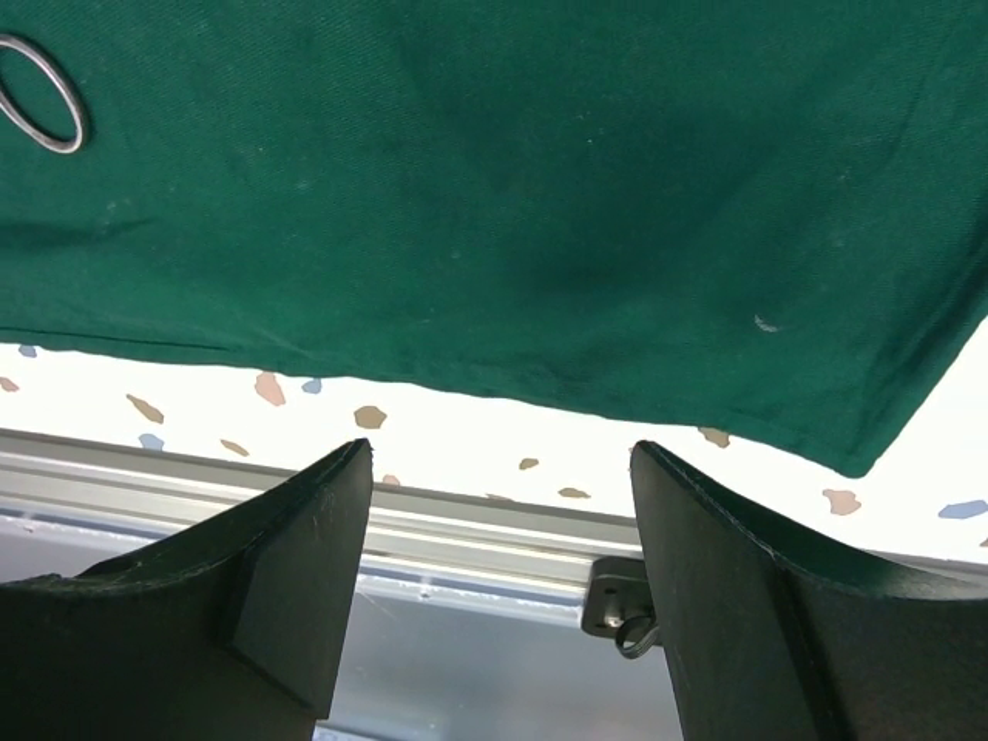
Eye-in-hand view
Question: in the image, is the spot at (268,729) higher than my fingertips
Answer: No.

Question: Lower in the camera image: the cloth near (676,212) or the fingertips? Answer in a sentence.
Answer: In the camera image, the fingertips appear lower than the cloth near (676,212).

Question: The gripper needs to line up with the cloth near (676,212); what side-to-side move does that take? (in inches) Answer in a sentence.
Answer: The horizontal offset in the image from the tool tip to the cloth near (676,212) is 1.7 inches to the right.

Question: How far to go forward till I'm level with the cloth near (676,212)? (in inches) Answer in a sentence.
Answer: The axial distance from the jaws to the cloth near (676,212) is 1.7 inches.

